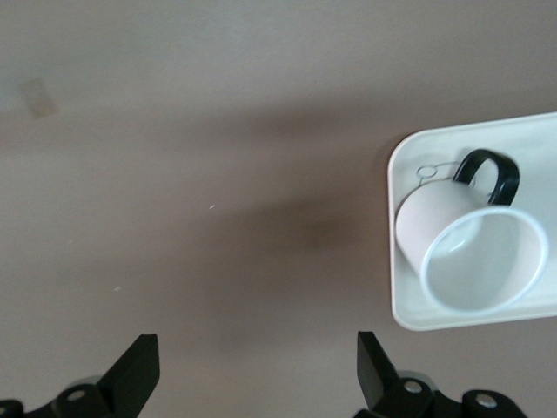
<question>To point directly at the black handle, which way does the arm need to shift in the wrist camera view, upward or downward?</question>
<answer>up</answer>
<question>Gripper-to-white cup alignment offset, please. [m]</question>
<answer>right 0.212, up 0.005</answer>
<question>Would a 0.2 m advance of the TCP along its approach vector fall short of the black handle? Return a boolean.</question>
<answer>False</answer>
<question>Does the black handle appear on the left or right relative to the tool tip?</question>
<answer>right</answer>
